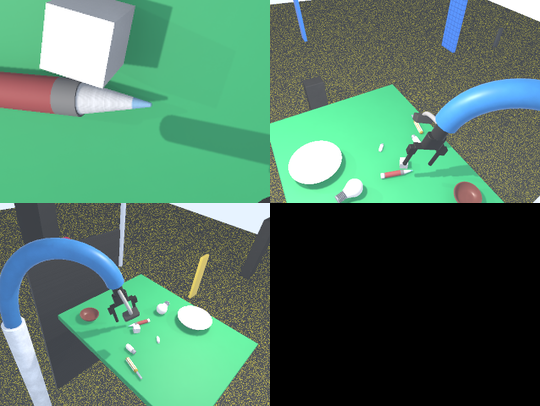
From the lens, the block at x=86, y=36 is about 14.0cm away.
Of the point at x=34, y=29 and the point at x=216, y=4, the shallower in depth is the point at x=216, y=4.
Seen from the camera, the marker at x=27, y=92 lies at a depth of 17.2cm.
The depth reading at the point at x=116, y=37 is 14.5cm.
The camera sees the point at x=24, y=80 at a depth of 17.4cm.
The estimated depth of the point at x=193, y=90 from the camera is 16.7cm.
